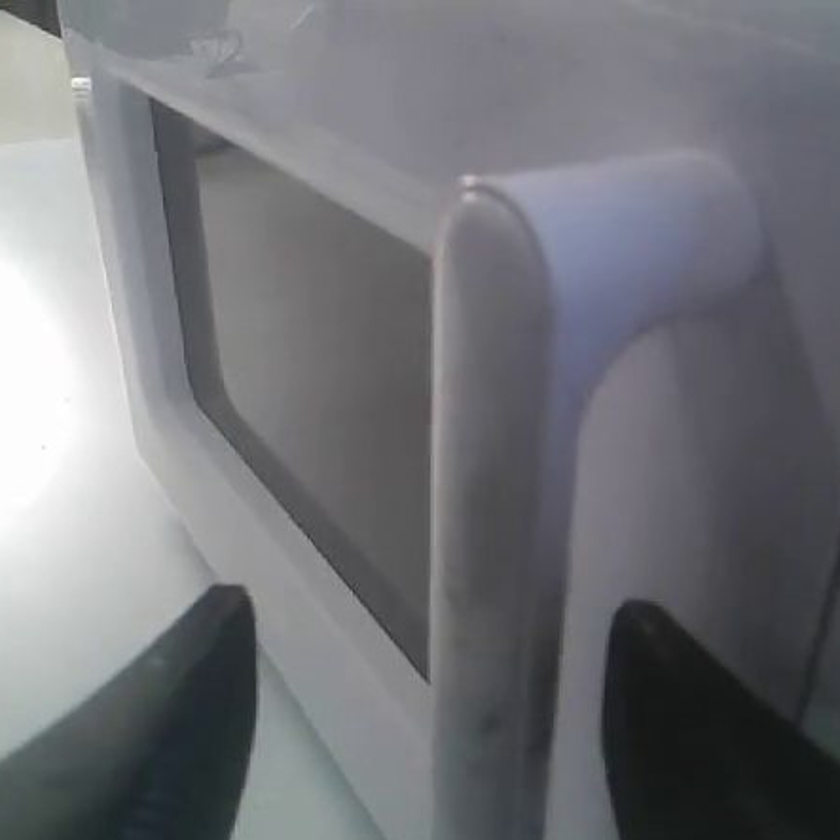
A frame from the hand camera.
* **distance camera to the handle at (493,571):** 4 inches
